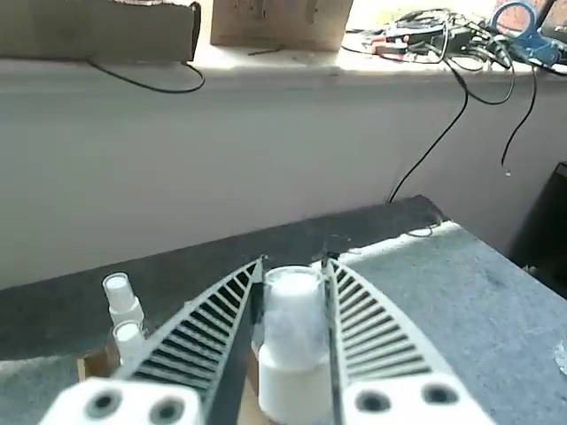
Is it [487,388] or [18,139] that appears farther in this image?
[487,388]

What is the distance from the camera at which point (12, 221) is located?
410mm

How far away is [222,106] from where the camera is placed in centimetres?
45.7

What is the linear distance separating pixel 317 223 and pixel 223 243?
0.542 feet

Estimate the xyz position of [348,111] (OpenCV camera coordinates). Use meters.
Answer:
(0.092, -0.140, 0.559)

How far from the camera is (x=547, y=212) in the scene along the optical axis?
3.802 ft

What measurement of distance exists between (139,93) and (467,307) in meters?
0.48

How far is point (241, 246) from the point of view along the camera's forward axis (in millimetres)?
573

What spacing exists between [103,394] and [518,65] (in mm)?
782

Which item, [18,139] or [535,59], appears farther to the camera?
[535,59]

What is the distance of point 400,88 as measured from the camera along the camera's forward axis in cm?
58.5

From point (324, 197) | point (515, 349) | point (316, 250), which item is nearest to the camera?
point (515, 349)

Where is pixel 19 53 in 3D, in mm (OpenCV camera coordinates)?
(-200, -120, 304)

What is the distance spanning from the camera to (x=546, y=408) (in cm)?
42.8

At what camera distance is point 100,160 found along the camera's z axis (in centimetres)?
42.2

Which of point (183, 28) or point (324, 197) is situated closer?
point (183, 28)

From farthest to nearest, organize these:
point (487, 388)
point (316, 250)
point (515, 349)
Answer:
point (316, 250), point (515, 349), point (487, 388)

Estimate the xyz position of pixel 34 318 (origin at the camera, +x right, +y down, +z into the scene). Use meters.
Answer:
(-0.262, 0.113, 0.424)

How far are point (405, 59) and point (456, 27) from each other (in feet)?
0.52

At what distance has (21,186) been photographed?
39.6cm

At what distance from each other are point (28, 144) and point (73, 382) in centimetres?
22.7

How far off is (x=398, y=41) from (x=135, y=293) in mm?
481

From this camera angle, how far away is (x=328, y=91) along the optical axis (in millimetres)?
520
